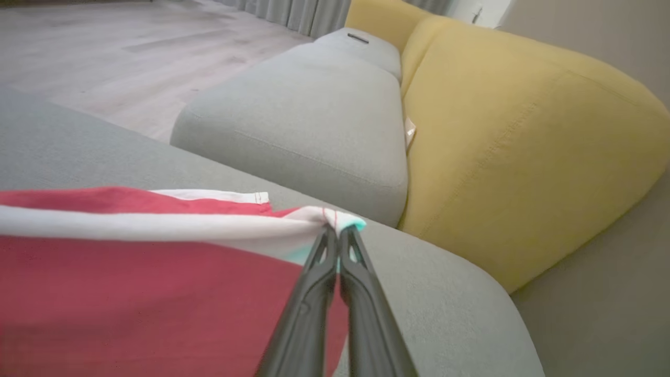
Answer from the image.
From the viewpoint of this photo, the spot at (525, 225) is 47.3 centimetres away.
In camera coordinates, the spot at (458, 178) has a depth of 47.9 centimetres.
Measured in 3D, the distance from the spot at (458, 178) to the spot at (525, 225) is 15.3 centimetres.
Between the spot at (532, 153) and the spot at (280, 70), the one more in the foreground is the spot at (532, 153).
Taking depth into account, the spot at (142, 353) and the spot at (532, 153) are 53.2 centimetres apart.
In camera coordinates, the spot at (65, 144) has a depth of 31.7 centimetres.
Of the spot at (142, 353) and the spot at (220, 200), the more remote from the camera is the spot at (220, 200).
